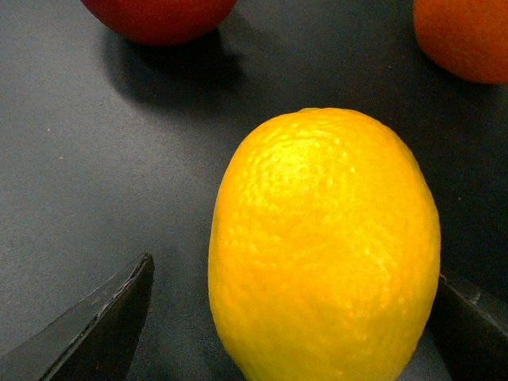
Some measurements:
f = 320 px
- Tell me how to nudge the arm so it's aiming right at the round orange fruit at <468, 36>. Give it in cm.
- Right 9.0 cm; up 6.1 cm.
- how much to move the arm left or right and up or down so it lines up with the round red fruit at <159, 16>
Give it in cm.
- Left 4.5 cm; up 6.9 cm.
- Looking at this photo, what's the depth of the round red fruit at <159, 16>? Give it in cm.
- Roughly 12.3 cm.
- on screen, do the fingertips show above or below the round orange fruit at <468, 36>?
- Below.
